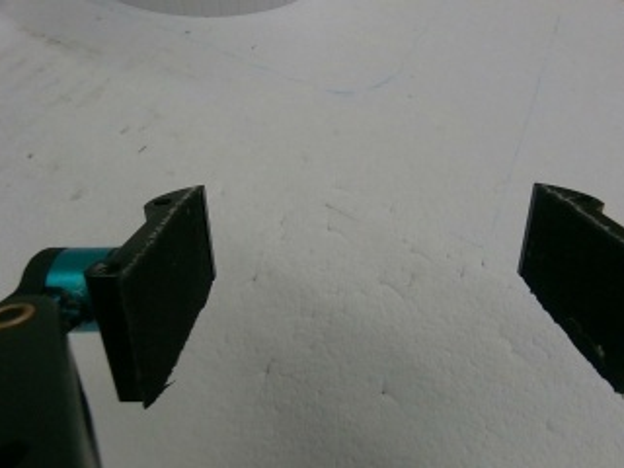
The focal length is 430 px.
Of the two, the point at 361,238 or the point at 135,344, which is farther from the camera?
the point at 361,238

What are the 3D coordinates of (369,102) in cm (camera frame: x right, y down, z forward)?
(2.8, -6.5, 20.7)

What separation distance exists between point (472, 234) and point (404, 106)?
7.8 cm

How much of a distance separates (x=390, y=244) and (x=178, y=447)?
97 mm

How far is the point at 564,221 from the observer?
0.089 metres

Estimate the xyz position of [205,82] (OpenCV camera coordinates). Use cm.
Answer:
(-5.2, -7.4, 21.0)

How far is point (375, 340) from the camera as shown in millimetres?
141

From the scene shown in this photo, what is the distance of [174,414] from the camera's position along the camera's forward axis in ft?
0.415

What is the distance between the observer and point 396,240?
16.3 centimetres

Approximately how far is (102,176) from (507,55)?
0.220 m

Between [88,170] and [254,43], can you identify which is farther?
[254,43]

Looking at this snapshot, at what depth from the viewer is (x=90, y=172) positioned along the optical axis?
0.577 feet

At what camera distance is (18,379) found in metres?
0.054

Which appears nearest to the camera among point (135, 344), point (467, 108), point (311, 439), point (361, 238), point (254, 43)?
point (135, 344)

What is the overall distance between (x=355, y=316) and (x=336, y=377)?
0.022 meters

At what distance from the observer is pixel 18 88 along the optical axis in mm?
202

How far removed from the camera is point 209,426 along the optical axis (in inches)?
4.92

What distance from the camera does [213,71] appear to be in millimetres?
215

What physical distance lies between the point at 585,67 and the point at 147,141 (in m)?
0.238

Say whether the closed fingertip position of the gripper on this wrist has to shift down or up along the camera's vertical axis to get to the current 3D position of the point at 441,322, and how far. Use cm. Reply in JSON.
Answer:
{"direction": "down", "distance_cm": 2.4}

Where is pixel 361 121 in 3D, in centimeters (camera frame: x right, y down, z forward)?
(2.4, -5.3, 19.9)

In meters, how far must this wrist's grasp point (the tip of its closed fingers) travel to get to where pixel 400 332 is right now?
0.044

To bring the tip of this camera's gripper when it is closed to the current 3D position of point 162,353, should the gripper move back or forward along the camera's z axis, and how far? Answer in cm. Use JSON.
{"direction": "back", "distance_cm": 2.9}

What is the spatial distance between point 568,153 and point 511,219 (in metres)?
0.055

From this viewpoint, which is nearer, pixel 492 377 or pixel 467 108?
pixel 492 377

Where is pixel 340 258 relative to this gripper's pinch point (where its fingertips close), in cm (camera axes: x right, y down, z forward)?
(-0.4, 0.3, 4.6)

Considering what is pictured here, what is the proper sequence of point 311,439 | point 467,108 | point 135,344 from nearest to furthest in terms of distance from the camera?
point 135,344, point 311,439, point 467,108
